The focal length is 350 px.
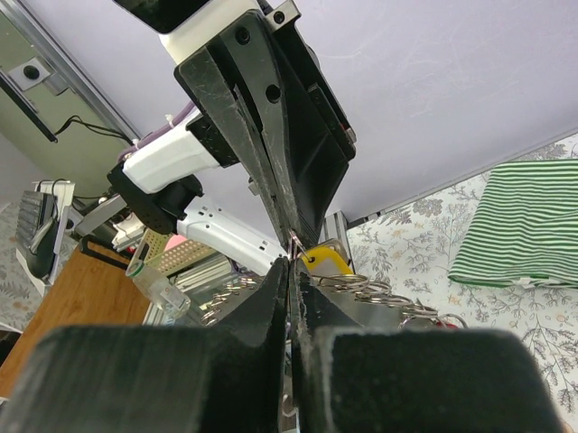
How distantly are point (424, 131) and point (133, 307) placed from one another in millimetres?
2136

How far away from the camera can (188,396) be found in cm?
3.1

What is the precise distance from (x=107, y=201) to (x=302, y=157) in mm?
707

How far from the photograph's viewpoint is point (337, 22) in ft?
1.992

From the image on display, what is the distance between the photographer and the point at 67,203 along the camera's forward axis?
0.589m

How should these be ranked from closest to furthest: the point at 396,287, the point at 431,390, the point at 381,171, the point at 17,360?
the point at 431,390 → the point at 396,287 → the point at 381,171 → the point at 17,360

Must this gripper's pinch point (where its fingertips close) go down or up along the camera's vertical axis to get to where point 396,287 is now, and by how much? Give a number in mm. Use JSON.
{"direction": "down", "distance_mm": 97}

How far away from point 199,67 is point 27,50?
64.3 centimetres

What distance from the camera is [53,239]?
1.886 feet

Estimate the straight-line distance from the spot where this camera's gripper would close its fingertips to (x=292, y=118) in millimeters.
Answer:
92

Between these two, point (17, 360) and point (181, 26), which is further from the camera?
point (17, 360)

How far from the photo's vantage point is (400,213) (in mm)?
740

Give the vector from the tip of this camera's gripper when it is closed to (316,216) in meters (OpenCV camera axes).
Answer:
(0.013, -0.020, 0.034)

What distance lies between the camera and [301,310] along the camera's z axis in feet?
0.298

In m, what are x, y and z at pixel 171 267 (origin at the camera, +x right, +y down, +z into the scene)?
(-0.357, 0.138, 1.041)

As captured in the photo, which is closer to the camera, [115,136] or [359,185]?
[115,136]

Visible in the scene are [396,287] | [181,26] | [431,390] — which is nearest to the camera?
[431,390]

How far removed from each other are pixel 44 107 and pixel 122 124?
152mm

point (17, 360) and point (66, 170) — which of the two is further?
point (66, 170)

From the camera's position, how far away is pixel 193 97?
0.642ft

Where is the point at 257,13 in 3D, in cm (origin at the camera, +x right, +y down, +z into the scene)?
(-1.7, -10.5, 17.8)

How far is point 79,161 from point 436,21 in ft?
7.683

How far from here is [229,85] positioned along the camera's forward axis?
0.609ft

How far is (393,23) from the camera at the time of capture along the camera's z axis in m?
0.608

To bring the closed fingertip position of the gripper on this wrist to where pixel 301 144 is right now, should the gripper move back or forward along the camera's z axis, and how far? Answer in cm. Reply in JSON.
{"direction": "forward", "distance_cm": 5.2}

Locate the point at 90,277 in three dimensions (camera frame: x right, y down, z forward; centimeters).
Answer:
(-124.1, 35.1, 216.1)

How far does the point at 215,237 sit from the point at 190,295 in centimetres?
46.3
